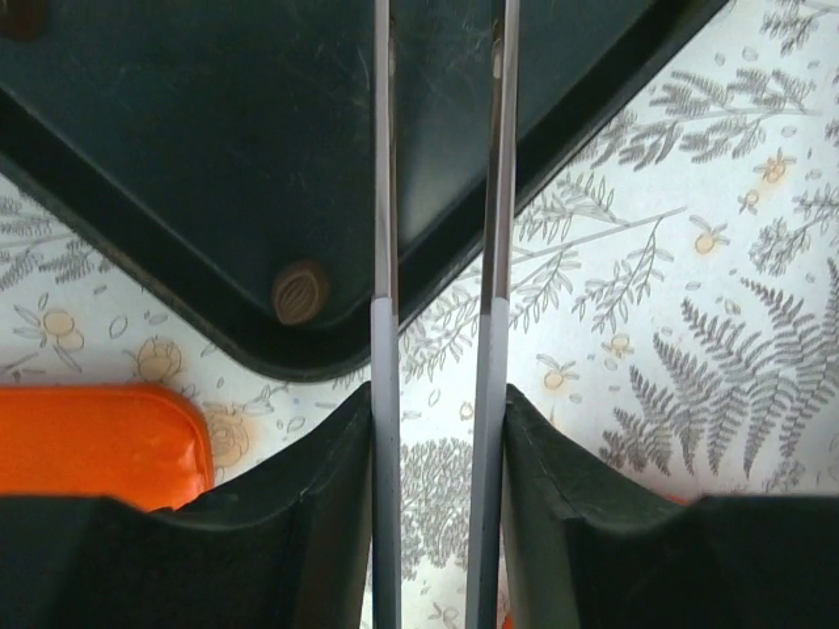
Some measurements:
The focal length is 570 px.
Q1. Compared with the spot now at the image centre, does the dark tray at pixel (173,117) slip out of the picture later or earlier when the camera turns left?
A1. later

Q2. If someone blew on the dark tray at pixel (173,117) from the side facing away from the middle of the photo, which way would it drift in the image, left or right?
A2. right

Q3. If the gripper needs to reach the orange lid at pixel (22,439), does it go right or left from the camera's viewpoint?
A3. left

